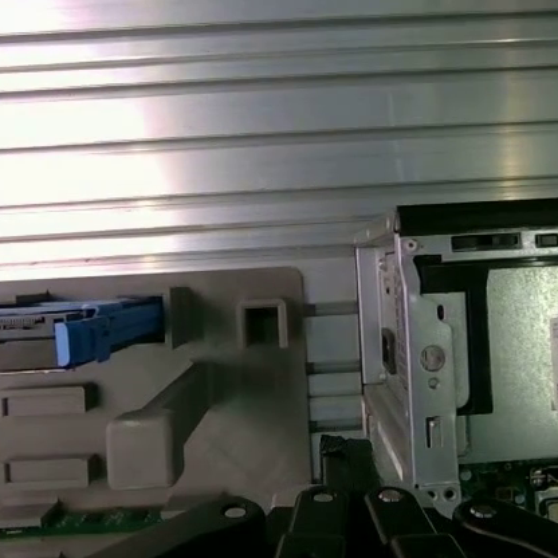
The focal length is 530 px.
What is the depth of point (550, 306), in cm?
20.9
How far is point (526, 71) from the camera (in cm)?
37.5
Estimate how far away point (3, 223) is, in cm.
36.3
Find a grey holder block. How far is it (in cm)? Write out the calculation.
Position in the image: (42, 472)
Edge pixels: (4, 475), (97, 471)
Size in pixels = √((97 - 4)² + (475 - 471)²) = 93 px
Real size ≈ 6.0 cm
Distance from the camera = focal length · real size / size in pixels = 530 · 6.0 / 93 = 34.2 cm
